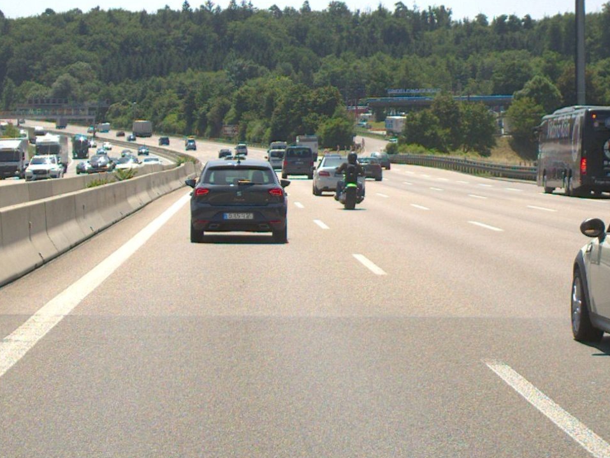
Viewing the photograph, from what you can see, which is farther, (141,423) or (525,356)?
(525,356)

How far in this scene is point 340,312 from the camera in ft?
69.9

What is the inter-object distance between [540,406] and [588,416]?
0.54 meters

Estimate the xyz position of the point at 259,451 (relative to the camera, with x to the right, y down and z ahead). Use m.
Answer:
(-0.24, 1.16, 11.52)

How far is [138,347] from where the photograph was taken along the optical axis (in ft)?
57.0

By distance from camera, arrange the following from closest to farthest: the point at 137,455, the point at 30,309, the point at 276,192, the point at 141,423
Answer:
the point at 137,455
the point at 141,423
the point at 30,309
the point at 276,192

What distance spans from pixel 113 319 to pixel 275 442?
8.72 meters

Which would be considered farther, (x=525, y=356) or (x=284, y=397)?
(x=525, y=356)

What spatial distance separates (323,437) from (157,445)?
0.99m

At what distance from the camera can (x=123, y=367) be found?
52.8 ft

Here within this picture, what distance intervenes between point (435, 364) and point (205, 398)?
2.82 m

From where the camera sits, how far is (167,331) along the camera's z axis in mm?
18973

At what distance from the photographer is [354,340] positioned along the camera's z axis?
1830cm

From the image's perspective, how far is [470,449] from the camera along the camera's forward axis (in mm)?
11703

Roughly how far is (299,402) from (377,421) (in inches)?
44.1

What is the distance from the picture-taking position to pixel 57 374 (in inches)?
603

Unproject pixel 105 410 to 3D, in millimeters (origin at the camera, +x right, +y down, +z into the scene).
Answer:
(-1210, 1090, 13238)

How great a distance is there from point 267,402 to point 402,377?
180cm

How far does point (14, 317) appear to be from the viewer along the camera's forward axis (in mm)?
20315

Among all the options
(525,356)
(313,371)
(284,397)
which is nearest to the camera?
(284,397)

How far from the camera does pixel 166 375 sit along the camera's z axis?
1529 centimetres

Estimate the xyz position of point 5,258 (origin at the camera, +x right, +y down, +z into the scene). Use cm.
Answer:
(-335, 32, 2441)

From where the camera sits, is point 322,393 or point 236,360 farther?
point 236,360
